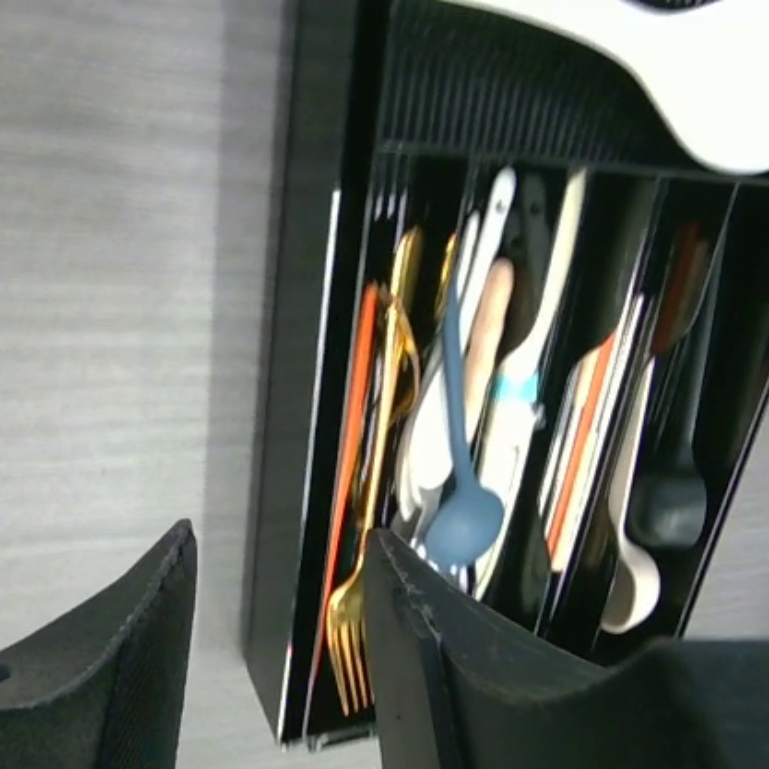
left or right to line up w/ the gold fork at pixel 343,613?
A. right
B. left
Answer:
A. right
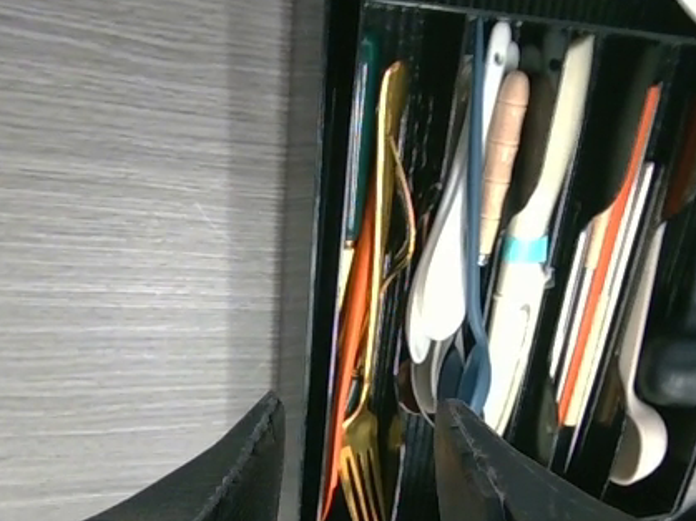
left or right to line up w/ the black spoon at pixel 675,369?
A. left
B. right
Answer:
B. right
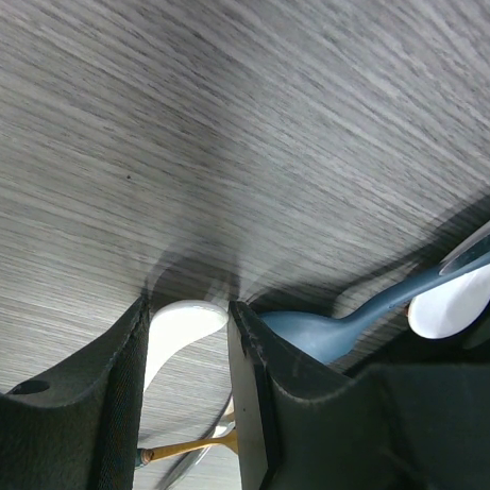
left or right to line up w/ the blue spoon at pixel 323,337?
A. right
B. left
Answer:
A. right
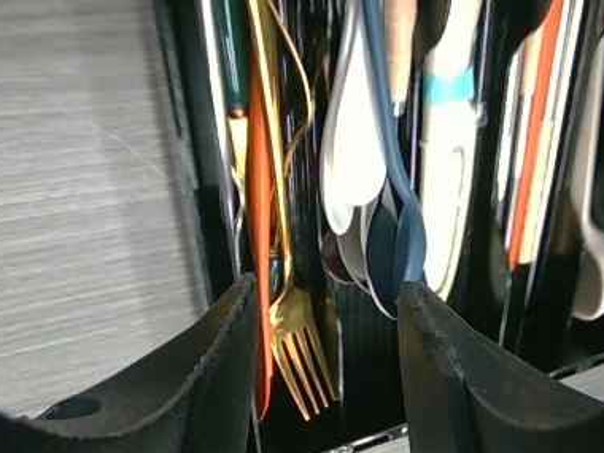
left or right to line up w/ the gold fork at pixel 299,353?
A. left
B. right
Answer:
A. left
